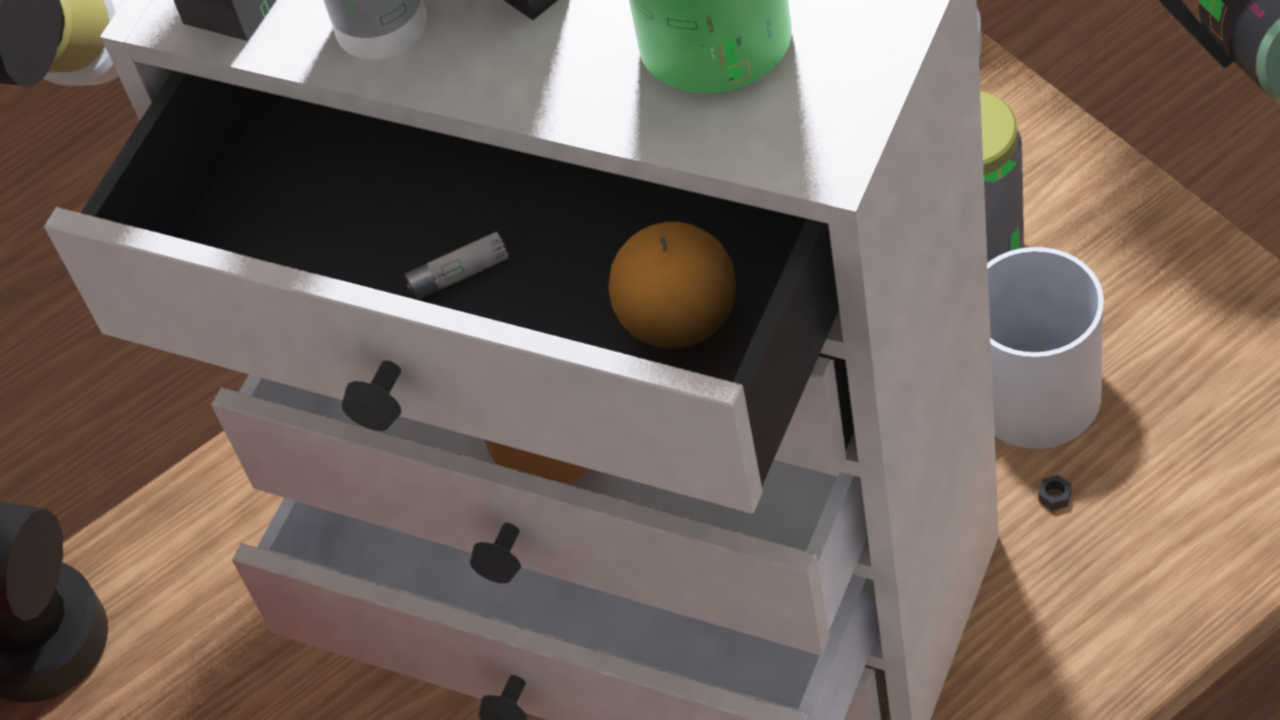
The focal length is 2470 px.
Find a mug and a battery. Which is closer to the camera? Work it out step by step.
Mug: at (1044, 320), depth ≈ 164.6 cm
Battery: at (456, 266), depth ≈ 120.2 cm
Compare the depths: 120.2 < 164.6
Answer: battery
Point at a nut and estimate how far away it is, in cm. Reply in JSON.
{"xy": [1055, 484], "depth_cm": 160.1}
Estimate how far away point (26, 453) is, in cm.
274.8
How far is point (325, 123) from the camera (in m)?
1.285
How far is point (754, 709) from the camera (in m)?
1.312
